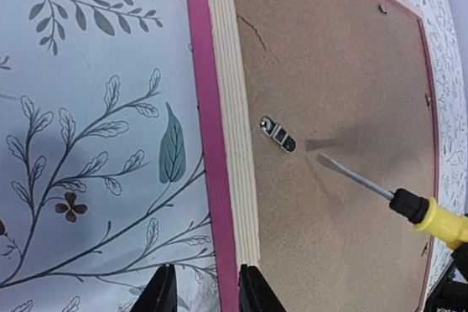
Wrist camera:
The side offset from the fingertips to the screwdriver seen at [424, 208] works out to 10.9 centimeters to the right.
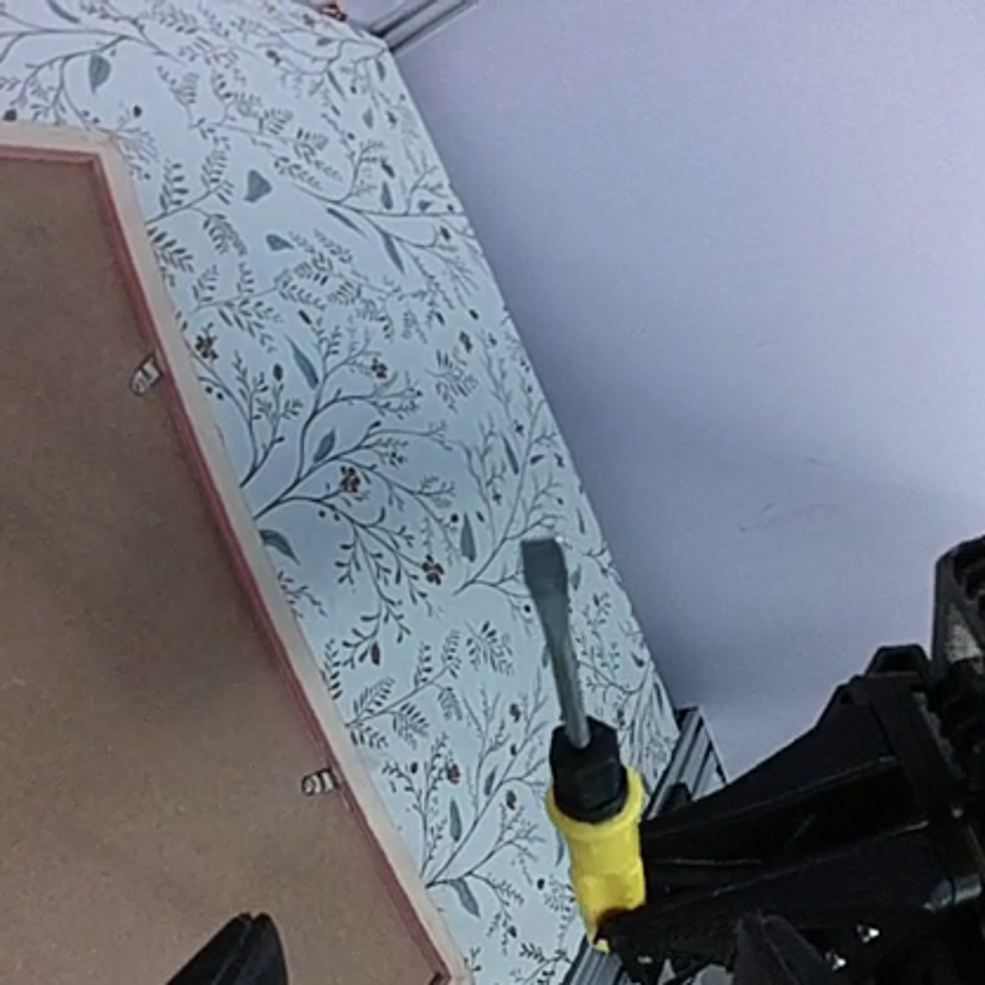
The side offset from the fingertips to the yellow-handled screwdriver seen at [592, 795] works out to 1.6 centimeters to the right.
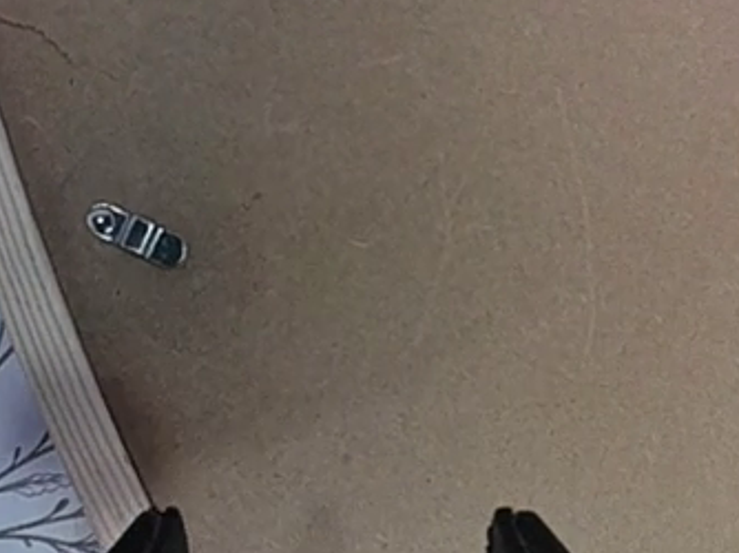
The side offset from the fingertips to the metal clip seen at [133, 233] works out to 4.7 centimeters to the left.
